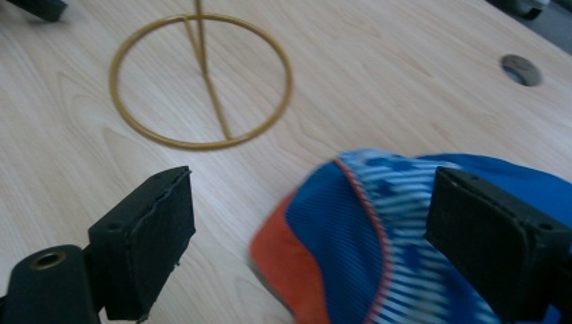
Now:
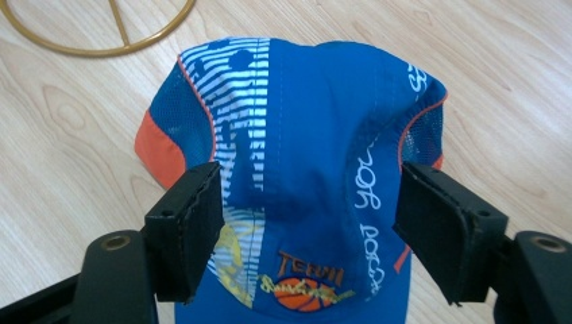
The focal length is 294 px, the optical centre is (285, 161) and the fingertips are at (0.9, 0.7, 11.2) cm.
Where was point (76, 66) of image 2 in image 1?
[179, 158]
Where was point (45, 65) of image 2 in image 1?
[149, 156]
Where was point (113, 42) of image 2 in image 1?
[215, 135]
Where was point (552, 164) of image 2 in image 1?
out of view
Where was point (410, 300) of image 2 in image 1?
out of view
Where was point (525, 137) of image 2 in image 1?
out of view
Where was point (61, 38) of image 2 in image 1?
[166, 130]
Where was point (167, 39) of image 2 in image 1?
[265, 134]
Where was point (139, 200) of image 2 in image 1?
[245, 306]
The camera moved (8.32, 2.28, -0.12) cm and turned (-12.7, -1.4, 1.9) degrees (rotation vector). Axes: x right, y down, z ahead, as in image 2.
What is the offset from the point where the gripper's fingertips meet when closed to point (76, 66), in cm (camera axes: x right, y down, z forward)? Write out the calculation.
In image 1: (179, 158)
Lens distortion: small
Without the rotation = (179, 158) rotated by (12.7, 1.4, -1.9) degrees = (183, 95)
Parallax in x = 183 − 76 = 107 px
Pixels from centre = 183 − 285 = -102 px
Depth = (focal length × move right − pixels from centre × move ahead) ÷ parallax = (294 × 8.32 − (-102) × (-0.12)) ÷ 107 = (2446.08 − 12.24) ÷ 107 = 2433.84 ÷ 107 = 22.7 cm
Right of the camera ≈ -16.3 cm
Down from the camera ≈ -7.4 cm
From the fingertips = (right, down, depth) − fingertips = (-16.3, -7.4, 22.7) − (0.9, 0.7, 11.2) = (-17.2, -8.1, 11.5) cm
Between the fingers? no
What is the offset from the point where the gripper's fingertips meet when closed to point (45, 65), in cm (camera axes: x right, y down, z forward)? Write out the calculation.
In image 1: (149, 156)
Lens distortion: small
Without the rotation = (149, 156) rotated by (12.7, 1.4, -1.9) degrees = (153, 94)
Parallax in x = 153 − 45 = 108 px
Pixels from centre = 153 − 285 = -132 px
Depth = (focal length × move right − pixels from centre × move ahead) ÷ parallax = (294 × 8.32 − (-132) × (-0.12)) ÷ 108 = (2446.08 − 15.84) ÷ 108 = 2430.24 ÷ 108 = 22.5 cm
Right of the camera ≈ -18.6 cm
Down from the camera ≈ -7.4 cm
From the fingertips = (right, down, depth) − fingertips = (-18.6, -7.4, 22.5) − (0.9, 0.7, 11.2) = (-19.5, -8.1, 11.3) cm
Between the fingers? no
